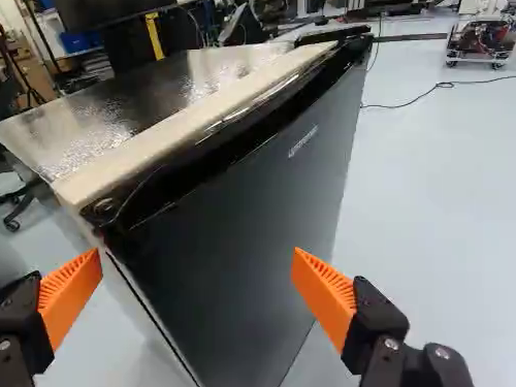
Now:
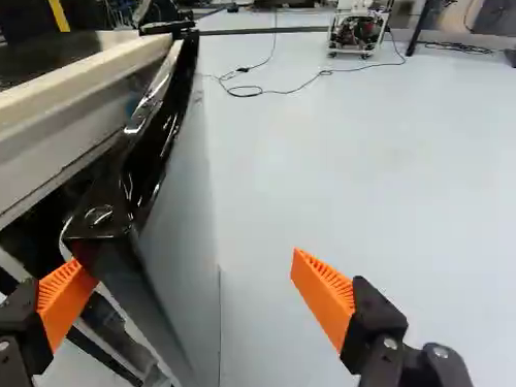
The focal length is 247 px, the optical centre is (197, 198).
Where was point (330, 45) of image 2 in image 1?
[449, 54]
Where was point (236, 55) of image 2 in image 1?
hidden
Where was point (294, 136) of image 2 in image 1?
[411, 158]
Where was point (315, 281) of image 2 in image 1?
on the gripper
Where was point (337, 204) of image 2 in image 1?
[481, 249]
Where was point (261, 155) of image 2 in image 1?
[368, 178]
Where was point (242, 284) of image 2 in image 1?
hidden
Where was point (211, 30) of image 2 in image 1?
hidden
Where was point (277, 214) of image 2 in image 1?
[395, 252]
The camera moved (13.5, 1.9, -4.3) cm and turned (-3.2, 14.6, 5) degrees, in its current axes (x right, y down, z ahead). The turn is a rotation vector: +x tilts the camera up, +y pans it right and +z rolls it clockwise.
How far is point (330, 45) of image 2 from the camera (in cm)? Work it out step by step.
Same point in image 1: (449, 54)
Lens distortion: too large to triangulate
Depth ≈ 270.6 cm
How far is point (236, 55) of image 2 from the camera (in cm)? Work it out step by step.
Same point in image 1: hidden, so can't triangulate
Depth ≈ 316.3 cm
